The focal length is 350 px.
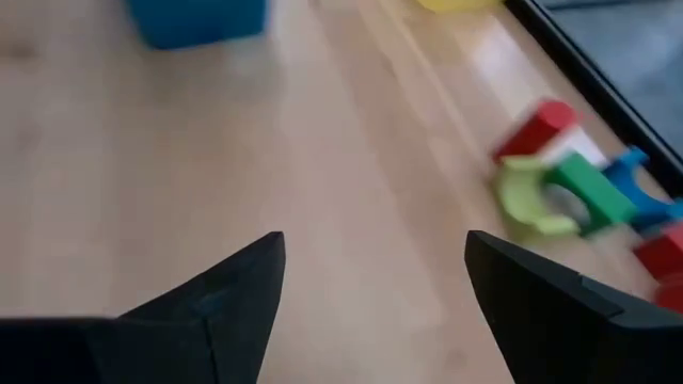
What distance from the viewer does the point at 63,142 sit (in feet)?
0.797

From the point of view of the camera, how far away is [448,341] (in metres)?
0.214

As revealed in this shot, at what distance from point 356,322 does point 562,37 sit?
0.368m

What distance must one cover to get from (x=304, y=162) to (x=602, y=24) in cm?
268.9

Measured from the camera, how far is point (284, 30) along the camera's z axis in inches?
13.25

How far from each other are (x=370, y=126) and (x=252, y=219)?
125mm

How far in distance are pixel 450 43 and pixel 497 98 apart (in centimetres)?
8.2

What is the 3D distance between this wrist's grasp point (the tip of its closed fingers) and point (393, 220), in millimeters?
144

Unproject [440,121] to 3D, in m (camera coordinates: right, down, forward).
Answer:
(0.087, -0.061, 0.305)

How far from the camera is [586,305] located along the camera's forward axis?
2.42 inches

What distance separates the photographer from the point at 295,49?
32.5 centimetres

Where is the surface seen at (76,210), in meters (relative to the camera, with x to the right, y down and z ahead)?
(-0.170, 0.013, 0.221)

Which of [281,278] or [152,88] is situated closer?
[281,278]

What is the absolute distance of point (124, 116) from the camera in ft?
0.856

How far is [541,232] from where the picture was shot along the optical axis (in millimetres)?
233

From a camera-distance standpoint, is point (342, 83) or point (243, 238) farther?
point (342, 83)

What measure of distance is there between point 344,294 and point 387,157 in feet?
0.376

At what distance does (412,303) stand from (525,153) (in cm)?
14.5

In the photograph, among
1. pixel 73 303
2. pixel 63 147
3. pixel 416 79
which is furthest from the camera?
pixel 416 79

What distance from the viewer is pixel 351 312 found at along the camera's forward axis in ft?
0.704

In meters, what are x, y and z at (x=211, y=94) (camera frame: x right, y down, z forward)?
(-0.106, -0.078, 0.284)

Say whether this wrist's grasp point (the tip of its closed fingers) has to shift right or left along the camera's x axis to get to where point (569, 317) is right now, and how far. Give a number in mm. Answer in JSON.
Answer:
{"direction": "right", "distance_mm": 32}

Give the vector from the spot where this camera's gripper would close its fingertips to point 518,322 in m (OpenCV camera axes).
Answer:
(0.031, 0.012, -0.029)

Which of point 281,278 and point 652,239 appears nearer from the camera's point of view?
point 281,278

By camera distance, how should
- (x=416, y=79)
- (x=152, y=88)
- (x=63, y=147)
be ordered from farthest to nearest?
1. (x=416, y=79)
2. (x=152, y=88)
3. (x=63, y=147)

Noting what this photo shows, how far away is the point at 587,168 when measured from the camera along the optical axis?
0.260 meters

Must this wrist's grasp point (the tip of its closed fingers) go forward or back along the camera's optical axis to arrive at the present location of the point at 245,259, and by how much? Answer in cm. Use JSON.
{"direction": "back", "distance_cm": 2.7}
